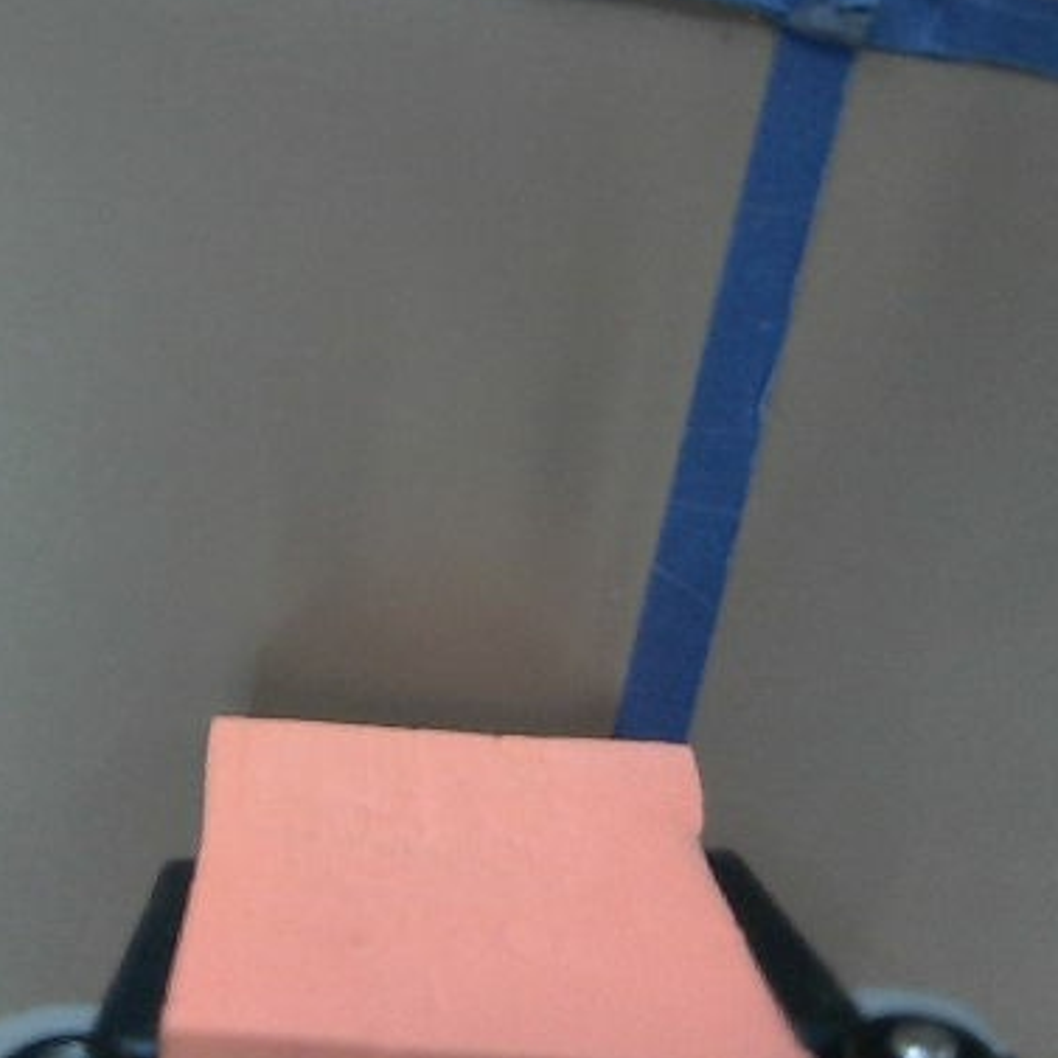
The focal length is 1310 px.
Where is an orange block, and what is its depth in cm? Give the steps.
Pixel: (447, 927)
Edge pixels: (186, 920), (733, 920)
Apparent size = 733 - 186 = 547 px
True size ≈ 5.0 cm
Depth = focal length * true size / apparent size = 1310 * 5.0 / 547 = 12.0 cm
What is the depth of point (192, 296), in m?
0.163
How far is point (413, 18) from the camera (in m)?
0.156
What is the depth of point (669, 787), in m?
0.146
